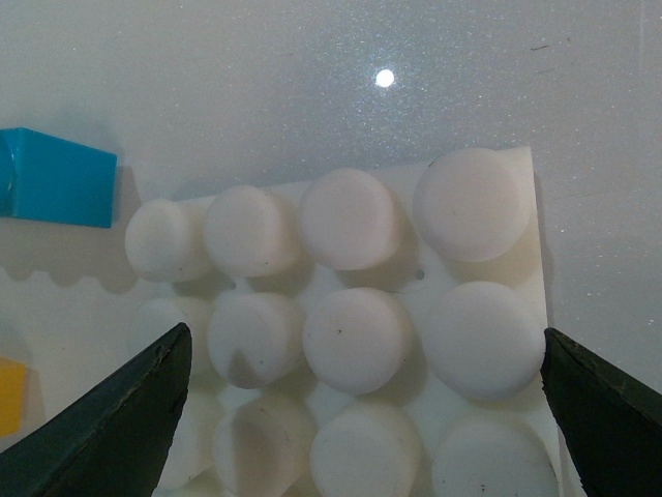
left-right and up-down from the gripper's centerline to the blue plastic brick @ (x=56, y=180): 11.2cm to the left, 1.6cm up
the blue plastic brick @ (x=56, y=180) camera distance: 15.4cm
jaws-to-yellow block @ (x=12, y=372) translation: 15.3cm to the left, 7.0cm down, 5.8cm forward
